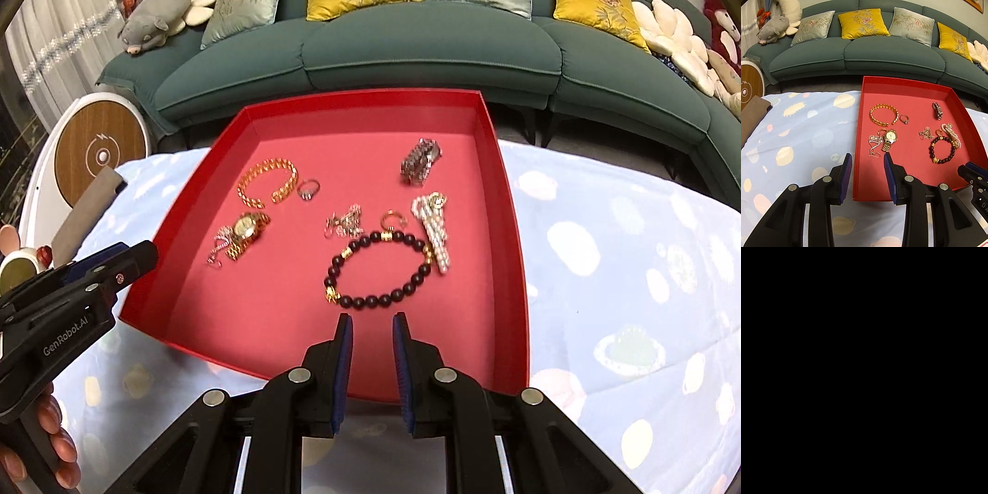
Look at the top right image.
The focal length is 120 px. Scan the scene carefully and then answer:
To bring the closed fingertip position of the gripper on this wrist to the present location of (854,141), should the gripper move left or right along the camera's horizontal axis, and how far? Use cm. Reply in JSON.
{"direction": "left", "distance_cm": 2.1}

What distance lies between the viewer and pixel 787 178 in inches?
6.18

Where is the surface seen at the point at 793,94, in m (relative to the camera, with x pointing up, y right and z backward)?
(0.091, -0.218, -0.305)

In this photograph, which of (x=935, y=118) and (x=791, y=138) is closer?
(x=791, y=138)

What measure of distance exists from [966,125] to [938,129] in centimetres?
7.5

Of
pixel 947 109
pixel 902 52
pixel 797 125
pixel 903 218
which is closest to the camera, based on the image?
pixel 903 218

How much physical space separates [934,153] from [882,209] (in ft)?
0.444

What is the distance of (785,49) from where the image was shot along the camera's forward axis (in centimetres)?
80.3

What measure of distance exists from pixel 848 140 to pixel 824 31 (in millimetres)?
1109

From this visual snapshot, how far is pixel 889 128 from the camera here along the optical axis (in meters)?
0.224

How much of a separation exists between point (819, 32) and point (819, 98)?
3.196 ft

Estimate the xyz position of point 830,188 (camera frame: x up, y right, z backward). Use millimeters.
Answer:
(-44, -24, -69)

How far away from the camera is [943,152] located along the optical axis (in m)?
0.187

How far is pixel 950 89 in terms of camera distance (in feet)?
0.810

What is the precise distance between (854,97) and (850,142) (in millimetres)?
121

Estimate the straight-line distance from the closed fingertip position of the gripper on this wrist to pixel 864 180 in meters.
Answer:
0.056

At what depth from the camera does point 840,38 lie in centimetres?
81.4

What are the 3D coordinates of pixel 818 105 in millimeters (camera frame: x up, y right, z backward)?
(45, -110, -263)

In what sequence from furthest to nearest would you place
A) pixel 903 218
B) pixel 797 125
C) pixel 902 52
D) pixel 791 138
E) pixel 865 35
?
pixel 865 35, pixel 902 52, pixel 797 125, pixel 791 138, pixel 903 218

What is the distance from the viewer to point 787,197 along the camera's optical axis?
0.173 ft

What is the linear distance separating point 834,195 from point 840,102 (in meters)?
0.226

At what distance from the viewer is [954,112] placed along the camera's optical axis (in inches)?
9.34

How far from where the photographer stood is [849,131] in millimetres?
220

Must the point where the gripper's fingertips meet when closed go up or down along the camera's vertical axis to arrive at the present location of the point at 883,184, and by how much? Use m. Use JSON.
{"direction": "down", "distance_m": 0.052}

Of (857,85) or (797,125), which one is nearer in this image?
(797,125)

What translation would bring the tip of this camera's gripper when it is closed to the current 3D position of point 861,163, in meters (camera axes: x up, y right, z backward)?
(-0.024, -0.010, -0.049)

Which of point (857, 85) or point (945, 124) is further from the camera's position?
point (857, 85)
